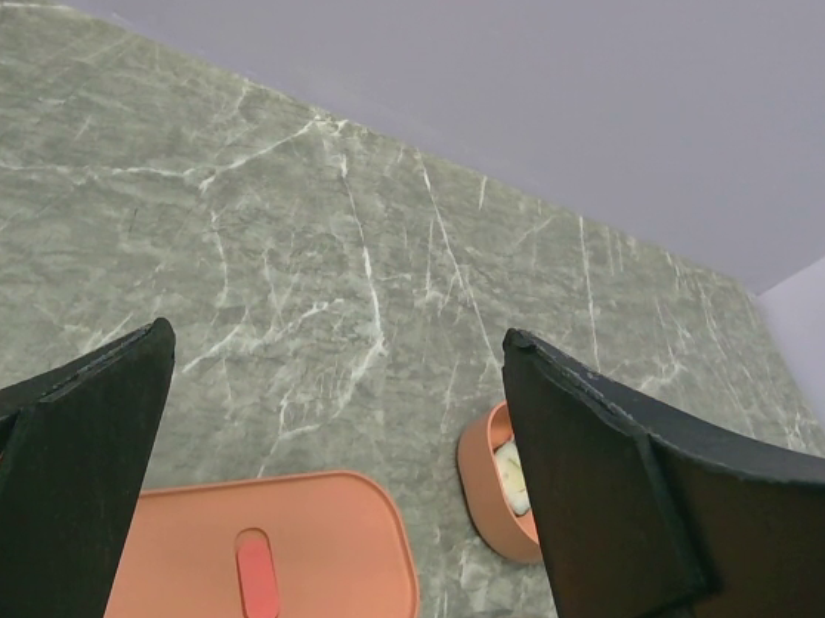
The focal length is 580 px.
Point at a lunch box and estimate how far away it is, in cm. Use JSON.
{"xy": [493, 493], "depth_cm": 37.1}
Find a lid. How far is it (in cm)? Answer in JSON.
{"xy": [289, 549], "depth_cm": 31.5}
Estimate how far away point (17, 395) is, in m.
0.10
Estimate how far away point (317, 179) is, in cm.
51.4
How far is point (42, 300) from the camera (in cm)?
33.4
